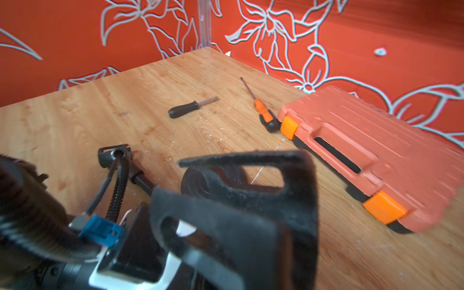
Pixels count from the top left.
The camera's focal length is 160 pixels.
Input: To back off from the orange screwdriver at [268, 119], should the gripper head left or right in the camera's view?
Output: left
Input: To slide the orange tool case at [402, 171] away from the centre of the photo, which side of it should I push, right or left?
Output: left
